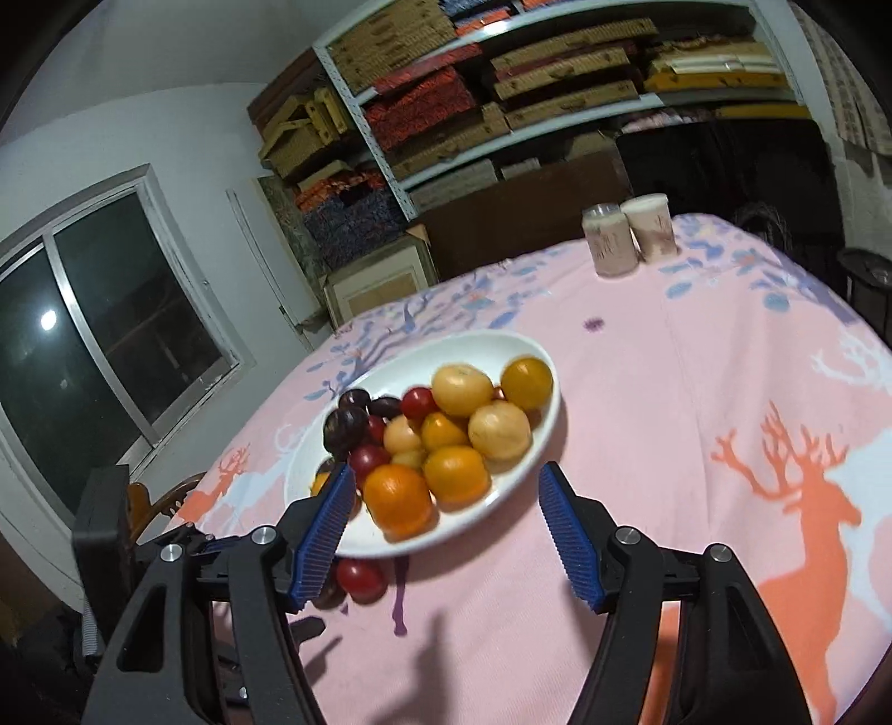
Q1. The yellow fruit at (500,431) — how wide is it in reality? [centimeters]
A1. ~4.0 centimeters

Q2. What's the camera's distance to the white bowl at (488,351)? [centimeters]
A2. ~34.0 centimeters

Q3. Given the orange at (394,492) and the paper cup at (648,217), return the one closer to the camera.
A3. the orange

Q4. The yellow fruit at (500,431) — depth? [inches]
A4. ~8.4 inches

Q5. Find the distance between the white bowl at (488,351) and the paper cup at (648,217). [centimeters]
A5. ~28.6 centimeters

